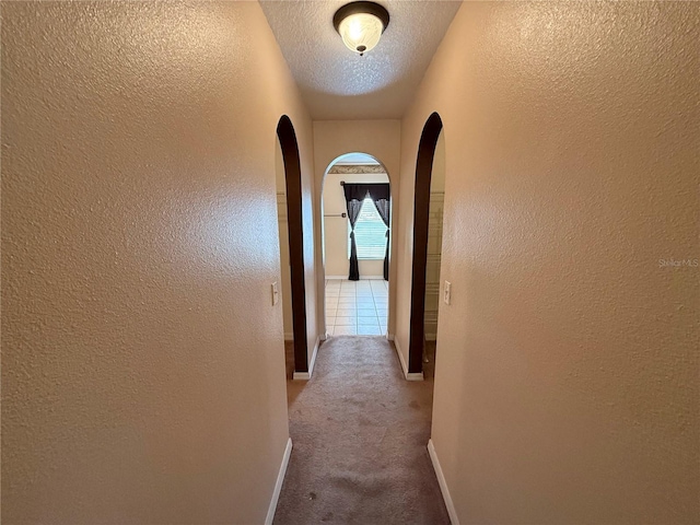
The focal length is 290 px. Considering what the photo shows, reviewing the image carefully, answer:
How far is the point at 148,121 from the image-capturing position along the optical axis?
0.57 meters

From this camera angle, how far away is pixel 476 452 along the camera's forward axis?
114 cm

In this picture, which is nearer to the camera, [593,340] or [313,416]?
[593,340]

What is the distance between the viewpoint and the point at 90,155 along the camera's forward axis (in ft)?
1.47

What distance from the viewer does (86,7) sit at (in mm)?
438

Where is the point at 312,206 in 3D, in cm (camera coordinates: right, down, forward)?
(-36, -54, 278)

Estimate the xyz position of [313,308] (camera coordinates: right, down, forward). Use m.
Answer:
(-0.37, 0.46, 2.91)

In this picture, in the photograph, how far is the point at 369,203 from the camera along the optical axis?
20.3ft

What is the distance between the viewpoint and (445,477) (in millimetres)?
1492

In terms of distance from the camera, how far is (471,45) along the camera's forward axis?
113 centimetres

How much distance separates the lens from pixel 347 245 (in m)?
6.56

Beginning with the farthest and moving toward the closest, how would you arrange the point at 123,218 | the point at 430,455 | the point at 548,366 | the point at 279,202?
the point at 279,202
the point at 430,455
the point at 548,366
the point at 123,218

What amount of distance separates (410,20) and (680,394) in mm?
1607

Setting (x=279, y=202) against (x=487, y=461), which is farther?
(x=279, y=202)

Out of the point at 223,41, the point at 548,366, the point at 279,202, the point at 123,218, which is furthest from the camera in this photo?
the point at 279,202

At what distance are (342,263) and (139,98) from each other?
6103mm

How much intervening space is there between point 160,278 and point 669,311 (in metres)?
0.90

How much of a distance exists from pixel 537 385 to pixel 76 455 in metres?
0.94

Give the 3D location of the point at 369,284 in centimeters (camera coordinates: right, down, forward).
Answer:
(41, 49, 629)

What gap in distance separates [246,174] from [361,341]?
2650 mm

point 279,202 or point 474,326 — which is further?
point 279,202

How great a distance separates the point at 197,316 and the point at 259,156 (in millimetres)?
785

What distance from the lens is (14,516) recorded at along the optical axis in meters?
0.35
